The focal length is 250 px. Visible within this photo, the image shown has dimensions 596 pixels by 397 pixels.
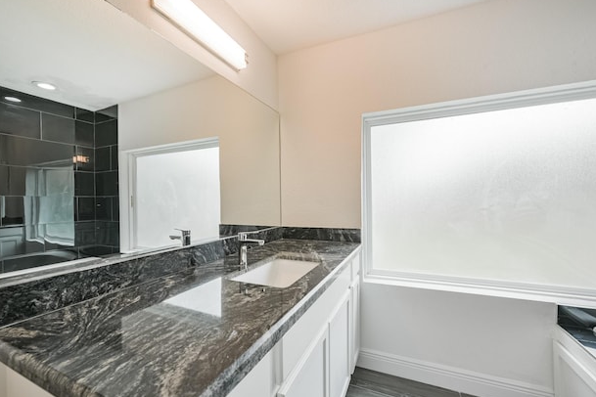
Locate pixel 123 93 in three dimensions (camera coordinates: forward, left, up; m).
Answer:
(1.01, 0.69, 0.42)

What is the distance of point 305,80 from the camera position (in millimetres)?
1987

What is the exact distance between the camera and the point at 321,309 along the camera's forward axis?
1.05m

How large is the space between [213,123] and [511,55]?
5.95ft

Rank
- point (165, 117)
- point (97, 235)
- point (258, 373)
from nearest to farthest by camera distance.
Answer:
point (258, 373) → point (97, 235) → point (165, 117)

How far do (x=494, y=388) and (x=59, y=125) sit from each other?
2.49 m

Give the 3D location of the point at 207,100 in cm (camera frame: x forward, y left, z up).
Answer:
(140, 50, 55)

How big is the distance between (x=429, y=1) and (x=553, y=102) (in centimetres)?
98

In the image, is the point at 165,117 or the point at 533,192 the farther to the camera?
the point at 533,192

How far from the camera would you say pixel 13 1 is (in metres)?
0.72

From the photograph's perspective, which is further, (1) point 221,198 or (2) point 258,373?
(1) point 221,198

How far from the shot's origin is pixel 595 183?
1.42 metres

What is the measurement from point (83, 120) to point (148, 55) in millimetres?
430

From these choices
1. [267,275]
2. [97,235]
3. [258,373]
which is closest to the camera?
[258,373]

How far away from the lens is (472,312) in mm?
1557

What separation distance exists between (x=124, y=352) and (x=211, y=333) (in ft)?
0.59

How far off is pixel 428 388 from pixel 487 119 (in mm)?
1802

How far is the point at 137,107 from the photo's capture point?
1055mm

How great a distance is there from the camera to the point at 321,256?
1452 millimetres

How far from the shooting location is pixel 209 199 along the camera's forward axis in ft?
4.74

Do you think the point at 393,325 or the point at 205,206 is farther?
the point at 393,325

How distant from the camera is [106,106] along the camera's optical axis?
0.94m

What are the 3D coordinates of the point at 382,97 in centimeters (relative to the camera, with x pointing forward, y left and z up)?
(175, -60, 72)
